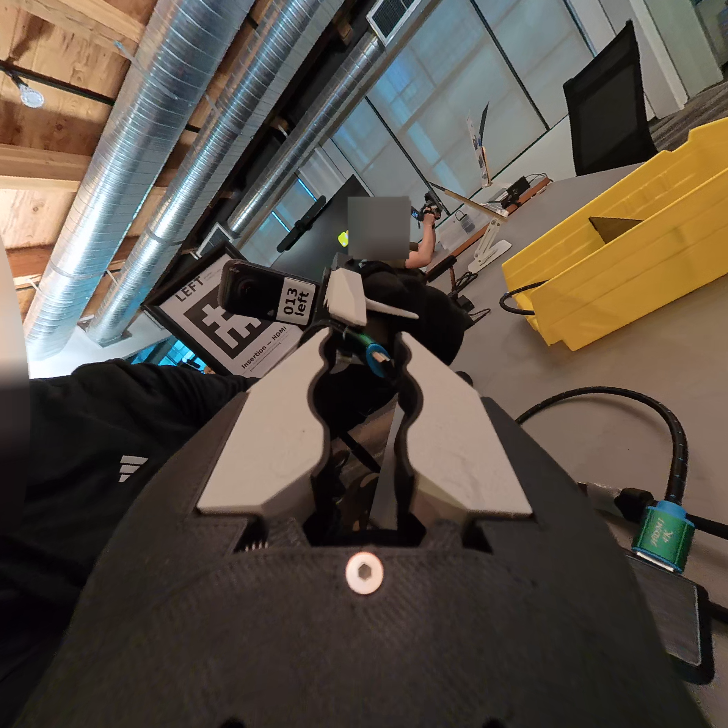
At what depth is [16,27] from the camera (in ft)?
6.154

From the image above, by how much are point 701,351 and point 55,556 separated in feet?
1.924

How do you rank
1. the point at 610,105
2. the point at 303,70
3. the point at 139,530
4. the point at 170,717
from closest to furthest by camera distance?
1. the point at 170,717
2. the point at 139,530
3. the point at 610,105
4. the point at 303,70

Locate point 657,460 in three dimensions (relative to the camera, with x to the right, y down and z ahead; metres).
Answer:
(0.219, 0.072, 0.228)

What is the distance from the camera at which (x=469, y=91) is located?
3.991 metres

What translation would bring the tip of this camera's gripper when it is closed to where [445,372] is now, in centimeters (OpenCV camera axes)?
(2.7, 1.8, -4.8)

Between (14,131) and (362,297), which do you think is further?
(14,131)

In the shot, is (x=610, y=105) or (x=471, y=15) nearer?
(x=610, y=105)

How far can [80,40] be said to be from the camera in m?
2.156

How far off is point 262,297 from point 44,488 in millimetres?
278

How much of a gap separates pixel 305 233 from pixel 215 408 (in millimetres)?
3841

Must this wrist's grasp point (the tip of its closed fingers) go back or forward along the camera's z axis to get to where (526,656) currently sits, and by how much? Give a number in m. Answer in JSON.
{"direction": "back", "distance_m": 0.111}

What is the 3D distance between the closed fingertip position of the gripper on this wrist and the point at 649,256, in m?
0.355

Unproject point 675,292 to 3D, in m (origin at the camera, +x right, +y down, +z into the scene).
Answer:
(0.340, -0.078, 0.333)

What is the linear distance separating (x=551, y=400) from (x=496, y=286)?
23.58 inches

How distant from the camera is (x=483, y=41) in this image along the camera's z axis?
12.341ft

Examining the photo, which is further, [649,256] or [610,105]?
[610,105]

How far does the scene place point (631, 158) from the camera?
1134 mm

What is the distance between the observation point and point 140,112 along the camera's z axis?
2241 mm

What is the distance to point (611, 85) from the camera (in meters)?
1.145

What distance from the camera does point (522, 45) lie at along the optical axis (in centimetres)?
371.6

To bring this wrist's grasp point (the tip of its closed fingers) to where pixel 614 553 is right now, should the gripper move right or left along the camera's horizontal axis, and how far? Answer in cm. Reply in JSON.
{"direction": "right", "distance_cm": 4.6}

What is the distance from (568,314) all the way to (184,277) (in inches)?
29.89

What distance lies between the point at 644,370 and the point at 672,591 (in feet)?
0.736

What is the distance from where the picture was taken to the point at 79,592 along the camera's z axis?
252 millimetres

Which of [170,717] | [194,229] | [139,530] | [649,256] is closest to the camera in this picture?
[170,717]

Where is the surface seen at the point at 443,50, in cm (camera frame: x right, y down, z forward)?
(100.7, -397.6, 387.0)
